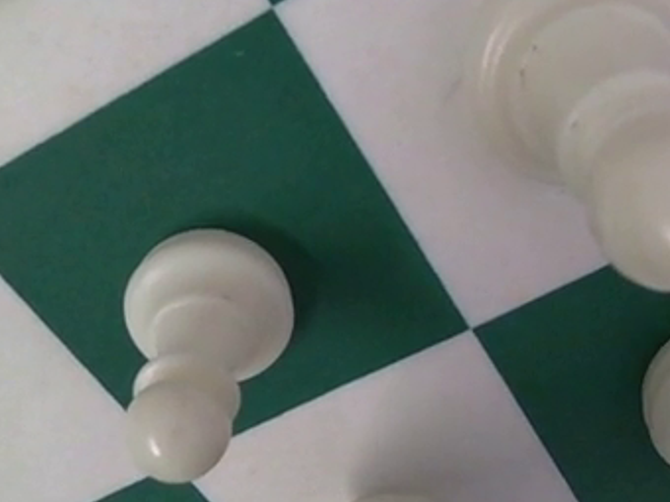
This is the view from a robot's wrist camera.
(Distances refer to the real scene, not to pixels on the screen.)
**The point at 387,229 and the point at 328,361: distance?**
0.6 inches

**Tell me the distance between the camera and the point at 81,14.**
2.8 inches

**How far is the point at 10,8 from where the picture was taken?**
2.8 inches

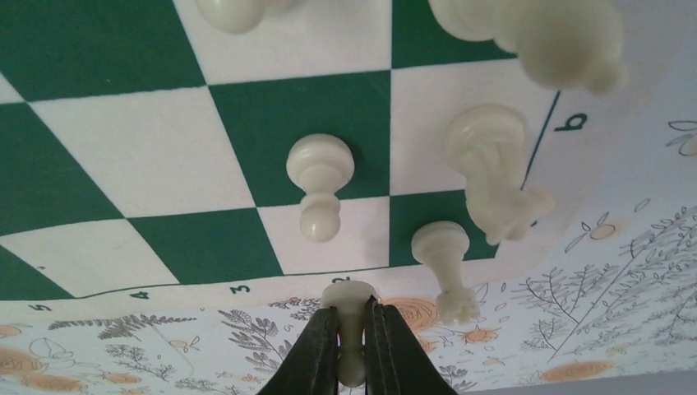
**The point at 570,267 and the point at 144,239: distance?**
6.0 inches

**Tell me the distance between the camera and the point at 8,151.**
3.1 inches

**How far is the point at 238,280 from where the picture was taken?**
4.9 inches

